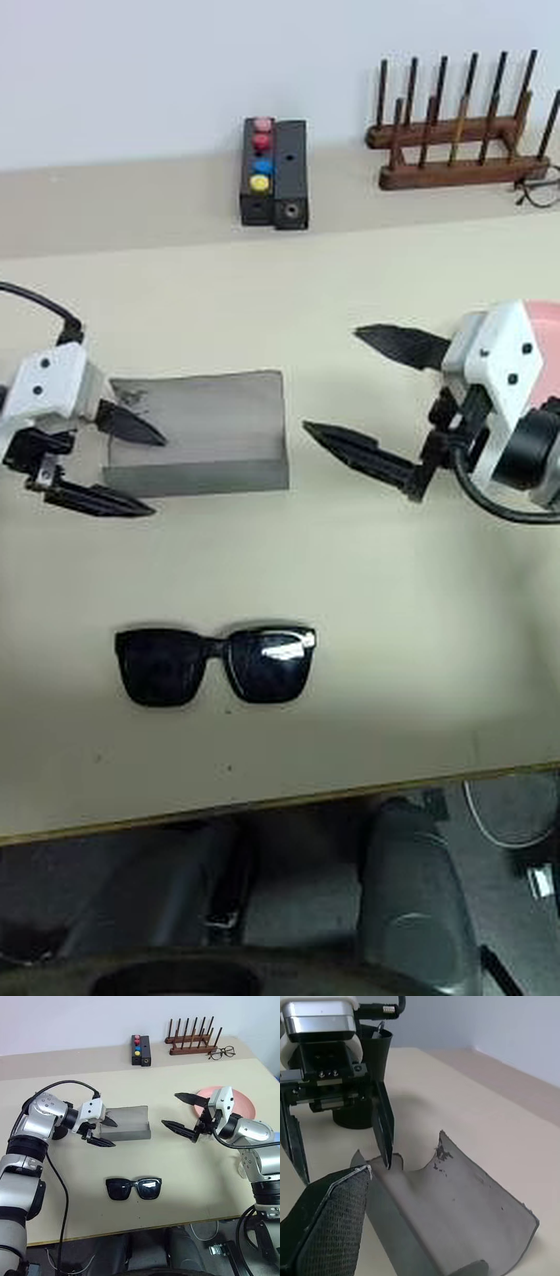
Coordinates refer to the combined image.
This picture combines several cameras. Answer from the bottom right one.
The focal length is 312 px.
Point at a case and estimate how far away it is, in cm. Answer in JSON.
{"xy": [452, 1213], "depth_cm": 29.2}
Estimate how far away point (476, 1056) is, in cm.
85.9
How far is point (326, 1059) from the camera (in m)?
0.24
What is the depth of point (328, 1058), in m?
0.24
